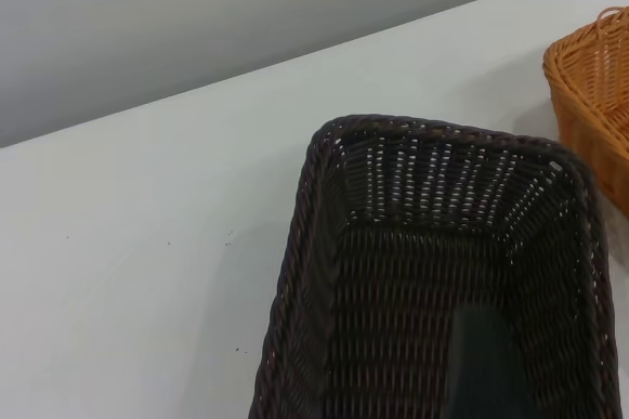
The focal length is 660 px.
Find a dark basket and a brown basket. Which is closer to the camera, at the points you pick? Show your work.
Dark basket: at (422, 217), depth ~ 54.2 cm
Brown basket: at (619, 76), depth ~ 62.7 cm
Comparison: 54.2 < 62.7
Closer to the camera: dark basket
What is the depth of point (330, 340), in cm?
48.3
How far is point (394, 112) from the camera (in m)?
0.642
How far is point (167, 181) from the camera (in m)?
0.581
